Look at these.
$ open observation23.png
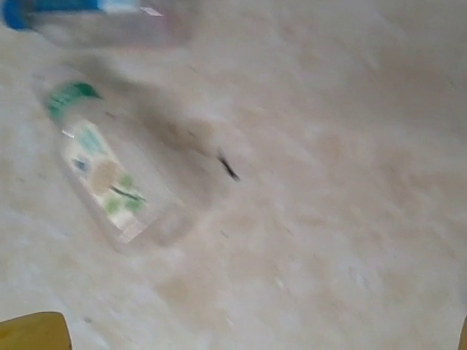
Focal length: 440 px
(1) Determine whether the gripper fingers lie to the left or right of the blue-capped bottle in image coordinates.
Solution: right
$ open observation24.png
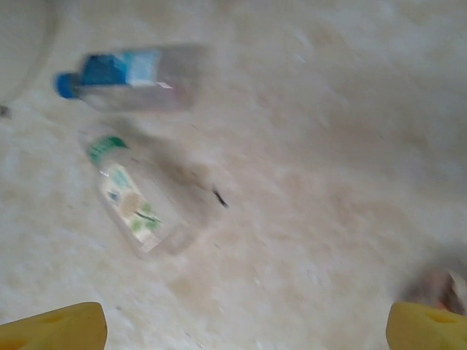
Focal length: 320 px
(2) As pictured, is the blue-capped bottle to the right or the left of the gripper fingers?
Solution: left
